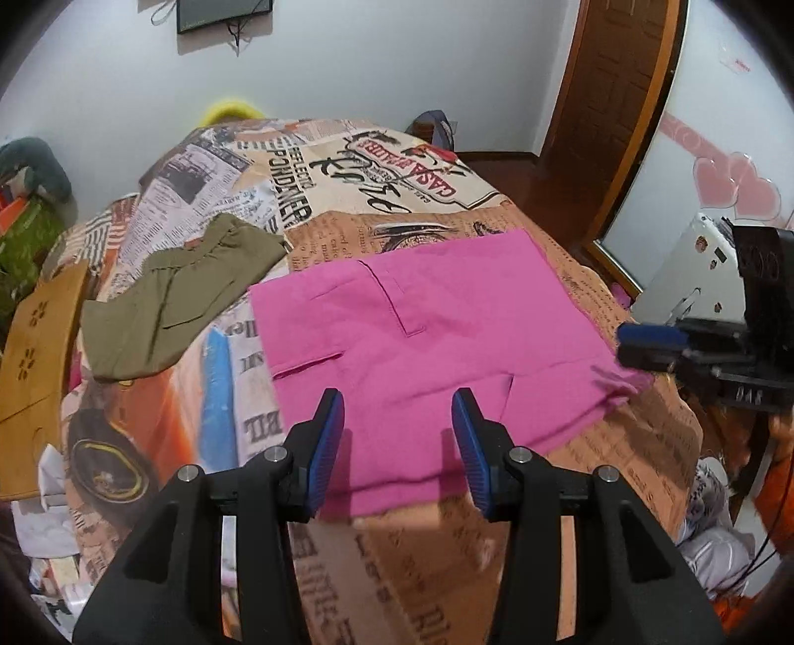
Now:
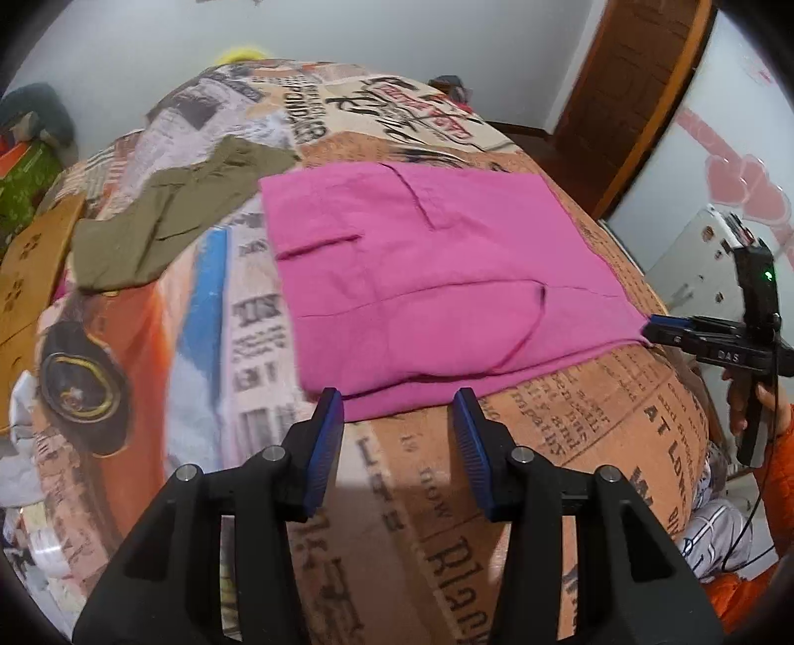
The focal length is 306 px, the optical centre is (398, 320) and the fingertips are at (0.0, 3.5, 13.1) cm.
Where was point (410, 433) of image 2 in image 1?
[396, 530]
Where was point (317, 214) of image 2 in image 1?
[303, 331]
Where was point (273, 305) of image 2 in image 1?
[276, 422]
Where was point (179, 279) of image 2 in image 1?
[190, 379]
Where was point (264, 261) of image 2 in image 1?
[264, 376]
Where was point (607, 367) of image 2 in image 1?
[576, 452]
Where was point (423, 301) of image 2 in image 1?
[400, 414]
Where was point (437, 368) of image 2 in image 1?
[416, 475]
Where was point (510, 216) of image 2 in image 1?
[491, 293]
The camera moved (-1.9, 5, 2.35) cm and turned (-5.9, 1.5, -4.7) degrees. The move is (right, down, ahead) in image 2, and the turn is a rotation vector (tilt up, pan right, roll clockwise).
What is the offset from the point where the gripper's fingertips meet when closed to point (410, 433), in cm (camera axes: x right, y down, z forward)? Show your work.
Same point in image 1: (396, 530)
Lens distortion: too large to triangulate
Depth by eye: about 12.1 cm
Right of the camera: about 0.5 cm
Down from the camera: about 4.7 cm
From the fingertips = (right, down, depth) - fingertips = (0.5, 4.7, 12.1) - (0.0, 3.5, 13.1) = (0.5, 1.2, -1.0) cm
Is that point where the fingertips would close? yes
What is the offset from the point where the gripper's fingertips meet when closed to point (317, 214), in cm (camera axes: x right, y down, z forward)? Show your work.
Same point in image 1: (303, 331)
Lens distortion: too large to triangulate
Depth by eye: about 18.5 cm
Right of the camera: about -5.3 cm
Down from the camera: about -6.8 cm
From the fingertips = (right, down, depth) - fingertips = (-5.3, -6.8, 18.5) - (0.0, 3.5, 13.1) = (-5.3, -10.3, 5.4) cm
Is that point where the fingertips would close? no
